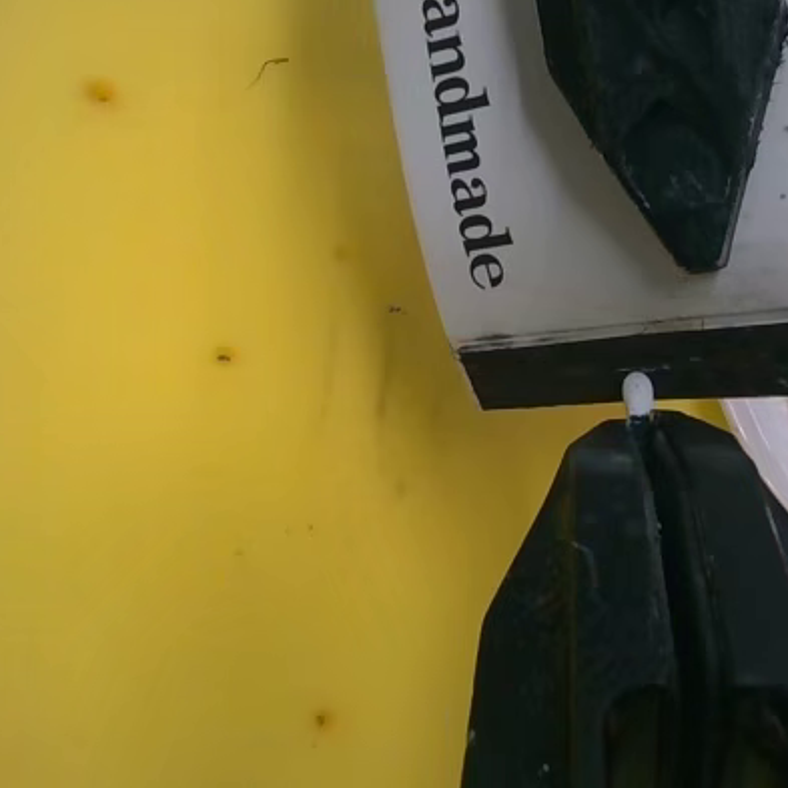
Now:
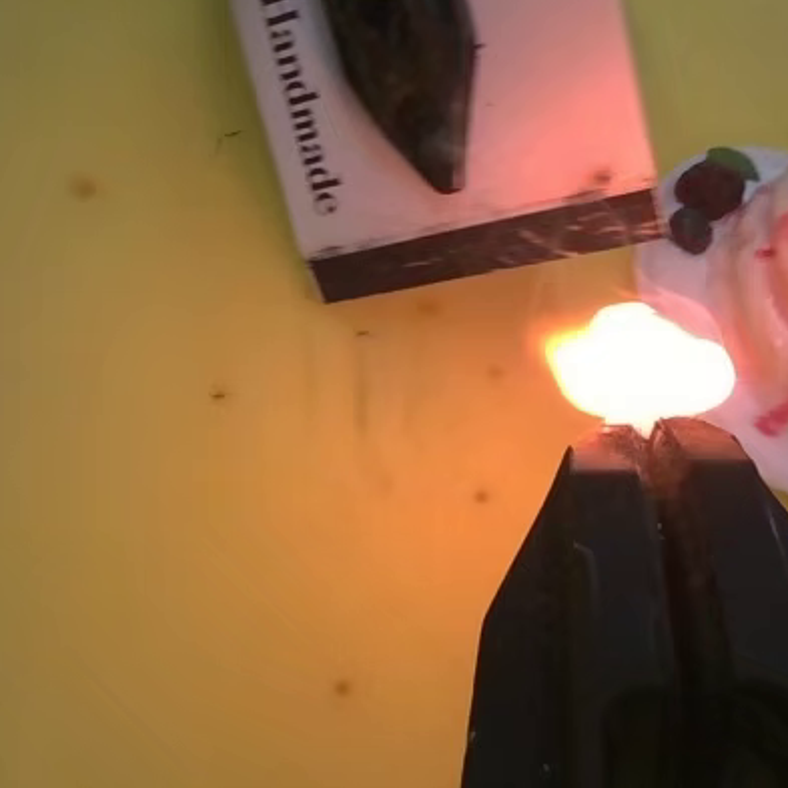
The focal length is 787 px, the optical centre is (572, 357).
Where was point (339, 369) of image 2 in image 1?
[364, 347]
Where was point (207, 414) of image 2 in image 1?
[206, 378]
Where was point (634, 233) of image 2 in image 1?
moved
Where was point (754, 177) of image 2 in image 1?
out of view
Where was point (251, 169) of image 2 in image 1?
[294, 103]
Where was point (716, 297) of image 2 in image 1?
hidden
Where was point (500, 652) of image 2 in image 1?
on the gripper
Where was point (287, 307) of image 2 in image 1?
[314, 267]
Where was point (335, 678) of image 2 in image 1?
[312, 708]
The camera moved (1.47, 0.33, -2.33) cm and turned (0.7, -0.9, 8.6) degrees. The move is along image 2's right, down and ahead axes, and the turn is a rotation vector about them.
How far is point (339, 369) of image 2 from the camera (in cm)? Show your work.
Match in image 1: (364, 347)
Lens distortion: small
Corrected for the turn = (364, 347) rotated by (-0.7, 0.9, -8.6) degrees = (379, 387)
Parallax in x = 379 - 339 = 40 px
Pixels from centre = 379 - 572 = -193 px
Depth = (focal length * move right - pixels from centre * move ahead) / parallax = (787 * 1.47 - (-193) * (-2.33)) / 40 = (1156.89 - 449.69) / 40 = 707.2 / 40 = 17.7 cm
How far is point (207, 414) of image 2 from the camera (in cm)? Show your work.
Match in image 1: (206, 378)
Lens distortion: small
Corrected for the turn = (206, 378) rotated by (-0.7, 0.9, -8.6) degrees = (228, 441)
Parallax in y = 441 - 414 = 27 px
Pixels from centre = 441 - 357 = 84 px
Depth = (focal length * move down - pixels from centre * move ahead) / parallax = (787 * 0.33 - 84 * (-2.33)) / 27 = (259.71 - (-195.72)) / 27 = 455.43 / 27 = 16.9 cm
